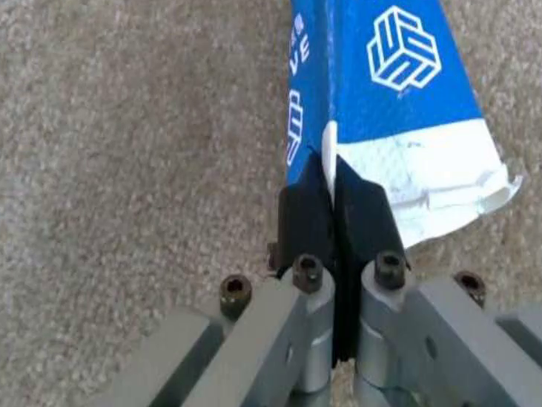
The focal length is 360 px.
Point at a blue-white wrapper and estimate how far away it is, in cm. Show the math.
Position in the image: (381, 96)
Edge pixels: (289, 104), (451, 36)
Size in the image = √((451 - 289)² + (104 - 36)²) = 176 px
Real size ≈ 7.4 cm
Distance from the camera = focal length × real size / size in the image = 360 × 7.4 / 176 = 15.1 cm
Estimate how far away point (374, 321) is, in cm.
9.3
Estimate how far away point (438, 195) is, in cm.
14.8
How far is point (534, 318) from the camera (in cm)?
7.4
